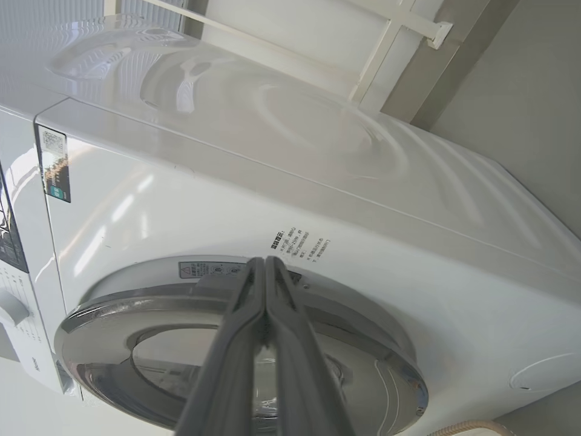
viewer distance to the spot at (462, 268) (centimeters) ... 28.5
line length the spot at (27, 186) to the spot at (469, 277) (centimeters) ... 40.7
farther target (the spot at (310, 34), the spot at (469, 277)) ... spot at (310, 34)
distance camera to the spot at (27, 186) (centimeters) ... 23.8
further back: the spot at (509, 45) or the spot at (463, 413) ... spot at (509, 45)
